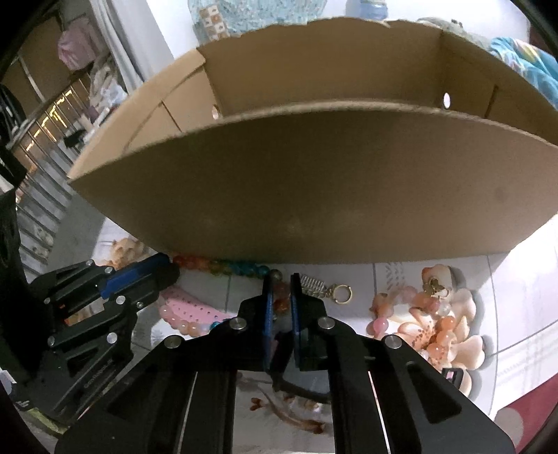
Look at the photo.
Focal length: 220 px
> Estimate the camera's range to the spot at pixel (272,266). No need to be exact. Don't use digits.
Fourteen centimetres
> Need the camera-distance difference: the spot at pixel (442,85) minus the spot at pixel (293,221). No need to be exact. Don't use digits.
Seven centimetres
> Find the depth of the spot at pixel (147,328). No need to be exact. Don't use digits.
Fourteen centimetres
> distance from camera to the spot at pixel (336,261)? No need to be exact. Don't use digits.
Thirteen centimetres
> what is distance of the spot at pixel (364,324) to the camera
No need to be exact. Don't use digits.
Eleven centimetres
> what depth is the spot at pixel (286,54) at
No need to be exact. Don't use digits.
Eighteen centimetres
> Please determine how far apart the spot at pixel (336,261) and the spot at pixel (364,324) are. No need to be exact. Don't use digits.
Four centimetres
